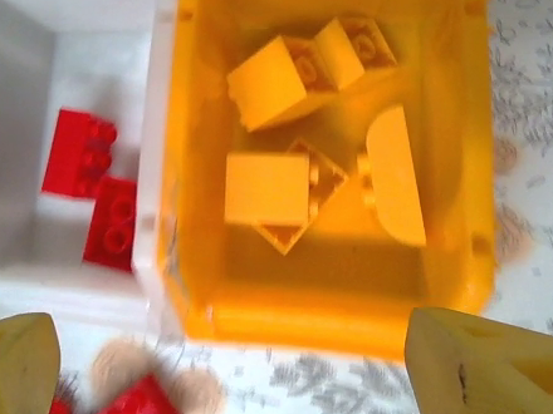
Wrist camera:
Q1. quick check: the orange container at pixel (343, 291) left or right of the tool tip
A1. Right.

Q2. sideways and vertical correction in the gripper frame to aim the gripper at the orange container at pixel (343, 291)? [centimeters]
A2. 5.9 centimeters to the right, then 9.9 centimeters down.

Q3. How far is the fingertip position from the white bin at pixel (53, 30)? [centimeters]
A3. 26.0 centimeters.

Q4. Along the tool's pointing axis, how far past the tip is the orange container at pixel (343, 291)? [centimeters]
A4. 12.2 centimeters.

